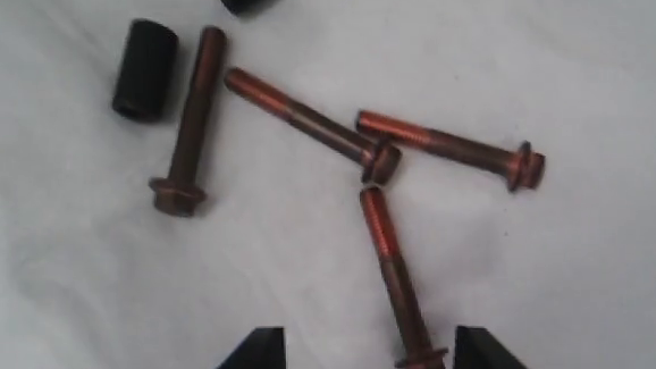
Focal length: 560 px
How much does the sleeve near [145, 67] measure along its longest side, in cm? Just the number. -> 3.3
